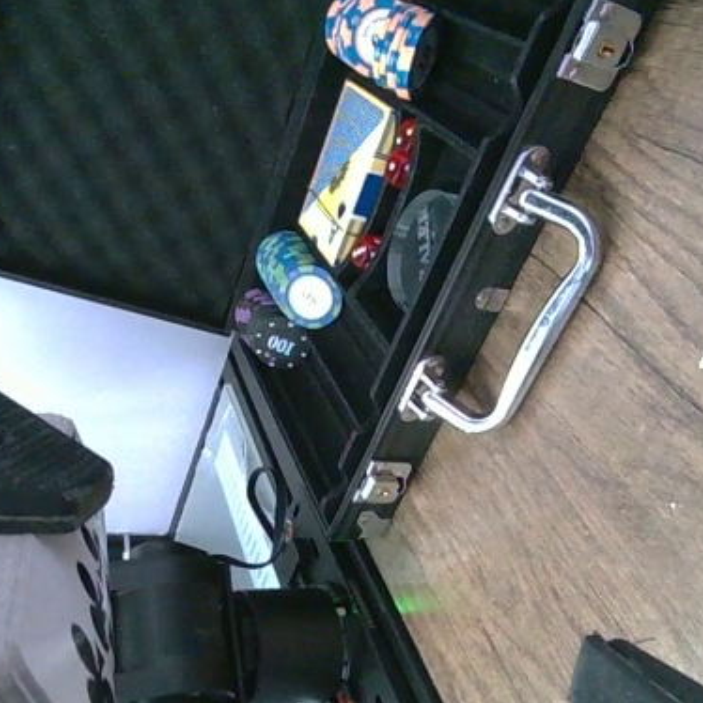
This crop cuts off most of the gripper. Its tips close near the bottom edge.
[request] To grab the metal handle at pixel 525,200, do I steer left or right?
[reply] Right.
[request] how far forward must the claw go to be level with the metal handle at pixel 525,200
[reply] About 21.8 centimetres.
